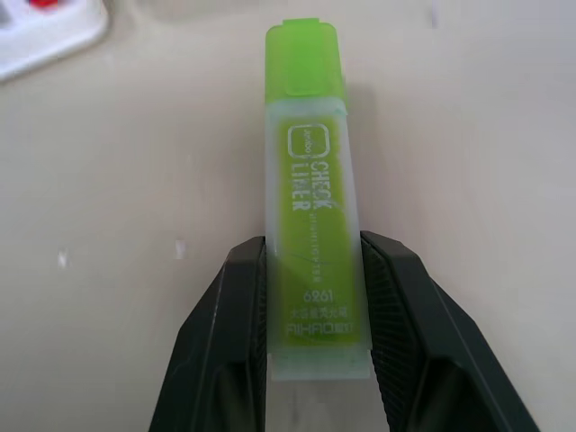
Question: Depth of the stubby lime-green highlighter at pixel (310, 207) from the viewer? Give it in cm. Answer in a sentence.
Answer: The camera sees the stubby lime-green highlighter at pixel (310, 207) at a depth of 8.7cm.

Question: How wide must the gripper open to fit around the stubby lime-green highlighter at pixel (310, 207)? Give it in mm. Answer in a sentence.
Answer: The stubby lime-green highlighter at pixel (310, 207) is roughly 22mm across.

